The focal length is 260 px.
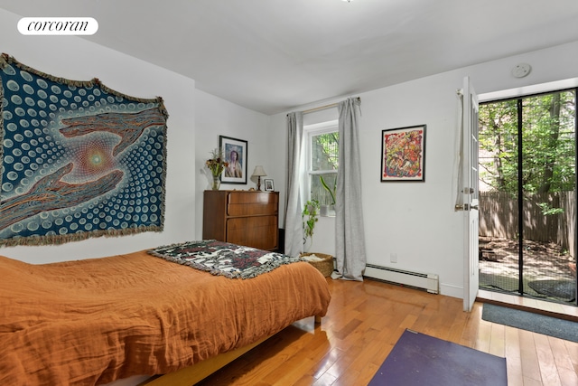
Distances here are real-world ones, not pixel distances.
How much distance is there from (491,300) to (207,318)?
2.87 m

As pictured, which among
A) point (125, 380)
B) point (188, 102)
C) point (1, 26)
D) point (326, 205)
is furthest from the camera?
point (326, 205)

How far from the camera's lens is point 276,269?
1906 millimetres

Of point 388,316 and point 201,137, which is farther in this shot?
point 201,137

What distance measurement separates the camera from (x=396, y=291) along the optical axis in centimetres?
305

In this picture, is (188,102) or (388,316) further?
(188,102)

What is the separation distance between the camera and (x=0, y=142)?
2002mm

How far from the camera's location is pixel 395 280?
326 centimetres

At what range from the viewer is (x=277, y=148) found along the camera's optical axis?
4.56 metres

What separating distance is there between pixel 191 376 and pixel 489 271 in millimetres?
3400

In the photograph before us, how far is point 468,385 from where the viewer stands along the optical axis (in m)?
1.52

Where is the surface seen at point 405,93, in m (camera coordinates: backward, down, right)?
(-3.25, -1.22, 1.44)

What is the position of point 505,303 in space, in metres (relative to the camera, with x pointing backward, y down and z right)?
(-2.65, 1.10, 2.17)

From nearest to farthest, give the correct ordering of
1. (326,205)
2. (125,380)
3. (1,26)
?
(125,380) < (1,26) < (326,205)

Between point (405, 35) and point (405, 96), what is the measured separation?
105 centimetres

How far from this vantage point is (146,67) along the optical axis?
2885mm

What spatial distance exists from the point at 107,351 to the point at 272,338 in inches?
47.1

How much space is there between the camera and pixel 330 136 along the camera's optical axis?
412cm

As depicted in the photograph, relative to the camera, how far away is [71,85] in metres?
2.36

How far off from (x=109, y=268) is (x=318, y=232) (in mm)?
2773

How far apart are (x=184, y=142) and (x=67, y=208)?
1366 mm

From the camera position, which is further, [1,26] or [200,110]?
[200,110]

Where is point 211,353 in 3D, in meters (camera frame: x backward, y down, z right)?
(-1.42, 0.86, -0.41)
